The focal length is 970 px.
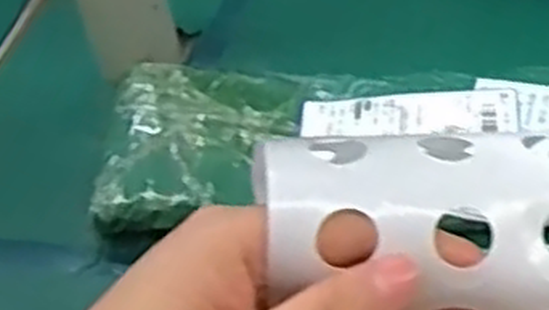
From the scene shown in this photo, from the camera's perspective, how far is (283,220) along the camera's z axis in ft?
0.920

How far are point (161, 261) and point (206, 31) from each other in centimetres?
43.3

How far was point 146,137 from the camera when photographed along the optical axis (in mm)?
567

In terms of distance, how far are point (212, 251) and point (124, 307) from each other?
27 millimetres

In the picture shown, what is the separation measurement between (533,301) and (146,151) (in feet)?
1.039

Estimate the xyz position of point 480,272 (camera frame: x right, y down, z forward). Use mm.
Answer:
(61, 35, 284)

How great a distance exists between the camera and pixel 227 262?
27.8 cm

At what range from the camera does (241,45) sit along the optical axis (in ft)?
2.273

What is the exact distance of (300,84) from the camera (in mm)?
602

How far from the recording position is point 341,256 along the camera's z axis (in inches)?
11.17

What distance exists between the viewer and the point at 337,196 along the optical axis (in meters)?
0.287

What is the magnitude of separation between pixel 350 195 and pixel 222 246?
4.0 cm

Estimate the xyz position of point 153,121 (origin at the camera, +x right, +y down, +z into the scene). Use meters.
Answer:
(-0.069, -0.020, 0.576)

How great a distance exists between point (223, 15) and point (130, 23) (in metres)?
0.112

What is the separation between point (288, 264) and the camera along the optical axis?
283 mm

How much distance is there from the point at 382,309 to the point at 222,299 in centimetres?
4.4

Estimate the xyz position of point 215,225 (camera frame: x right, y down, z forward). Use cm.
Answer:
(-1.6, 2.0, 28.3)

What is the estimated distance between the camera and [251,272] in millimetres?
280
